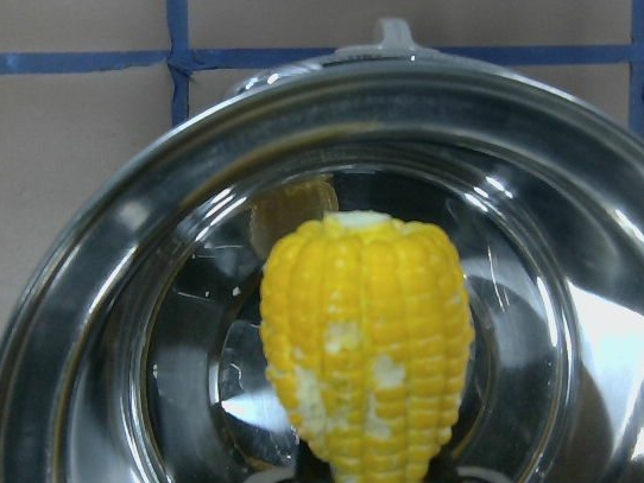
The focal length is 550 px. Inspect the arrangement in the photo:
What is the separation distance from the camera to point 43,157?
267 millimetres

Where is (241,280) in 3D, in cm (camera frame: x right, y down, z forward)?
(-3.4, 1.7, 23.4)

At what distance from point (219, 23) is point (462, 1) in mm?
123

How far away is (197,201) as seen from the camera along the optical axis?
0.157 m

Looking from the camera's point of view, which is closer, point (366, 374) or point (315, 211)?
point (366, 374)

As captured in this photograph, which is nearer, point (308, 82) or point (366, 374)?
point (366, 374)

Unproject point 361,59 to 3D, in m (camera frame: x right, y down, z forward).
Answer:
(0.011, -0.050, 0.152)

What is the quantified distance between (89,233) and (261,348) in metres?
0.113

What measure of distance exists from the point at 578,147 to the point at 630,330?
80 mm

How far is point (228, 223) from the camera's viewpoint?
21.1cm

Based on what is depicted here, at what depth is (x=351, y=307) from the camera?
0.402 ft

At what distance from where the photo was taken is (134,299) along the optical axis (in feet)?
0.631

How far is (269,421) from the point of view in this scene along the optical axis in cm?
24.5

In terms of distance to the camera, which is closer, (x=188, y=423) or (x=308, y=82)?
(x=308, y=82)

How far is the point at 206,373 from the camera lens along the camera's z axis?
9.33 inches

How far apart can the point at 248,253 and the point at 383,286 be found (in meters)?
0.111

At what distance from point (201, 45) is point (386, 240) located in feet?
0.604

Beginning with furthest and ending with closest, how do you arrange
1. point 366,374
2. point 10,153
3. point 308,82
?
point 10,153 > point 308,82 > point 366,374

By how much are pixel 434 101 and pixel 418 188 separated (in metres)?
0.069

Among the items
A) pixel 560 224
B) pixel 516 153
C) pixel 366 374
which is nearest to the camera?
pixel 366 374

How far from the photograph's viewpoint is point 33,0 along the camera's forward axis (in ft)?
0.853

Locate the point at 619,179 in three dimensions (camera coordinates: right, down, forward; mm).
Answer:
(88, -18, 163)

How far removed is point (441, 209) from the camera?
0.743 feet
